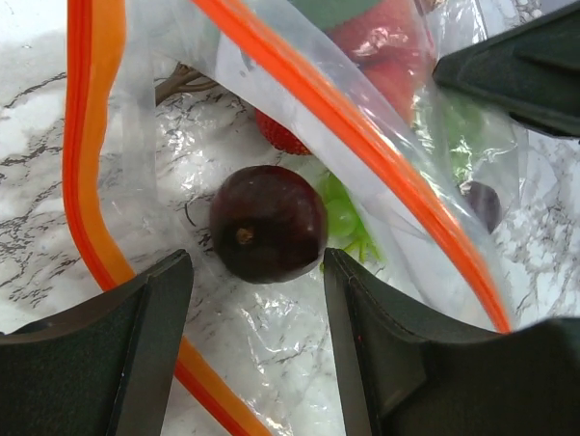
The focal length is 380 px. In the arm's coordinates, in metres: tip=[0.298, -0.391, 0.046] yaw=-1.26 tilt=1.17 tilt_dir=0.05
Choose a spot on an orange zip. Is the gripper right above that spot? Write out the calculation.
Orange zip: pixel (347, 127)
Where the gripper would land: (256, 256)
Error right in the image: about -0.012 m, ignoring height (the point only appears right of the landing spot because of the viewpoint)
Error up in the image: about 0.025 m
Image right, in the arm's axes = (cos(yaw), sin(yaw)) = (cos(-1.26), sin(-1.26)) = (0.306, -0.952)
Image up, in the arm's axes = (-sin(yaw), cos(yaw)) = (0.952, 0.306)
Move = error right * image right + error up * image up = -0.012 * (0.306, -0.952) + 0.025 * (0.952, 0.306) = (0.020, 0.019) m
Target = tip + move = (0.298, -0.391) + (0.020, 0.019) = (0.318, -0.372) m
Distance to move = sqrt(0.020^2 + 0.019^2) = 0.028 m
Lined up (within 0.02 m)? 0.028 >= 0.02, so no
